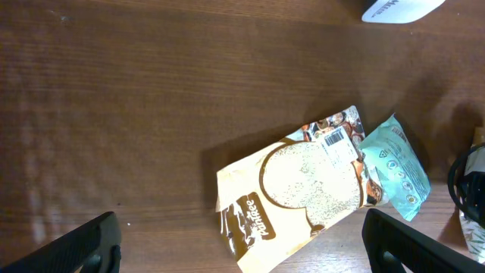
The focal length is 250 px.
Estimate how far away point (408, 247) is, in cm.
7.1
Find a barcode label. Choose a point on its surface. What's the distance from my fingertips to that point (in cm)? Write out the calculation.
Where the fingertips would meet: pixel (240, 224), depth ≈ 9.5 cm
Barcode label: pixel (332, 139), depth ≈ 33.2 cm
Ahead = object depth − fingertip depth = 33.2 − 9.5 = 23.7 cm
Right of the fingertips ≈ 12.1 cm
Down from the fingertips ≈ -3.1 cm
Distance = √(ahead² + right² + down²) = √(23.7² + 12.1² + (-3.1)²) = 26.8 cm
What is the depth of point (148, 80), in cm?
30.7
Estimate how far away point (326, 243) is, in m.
0.355
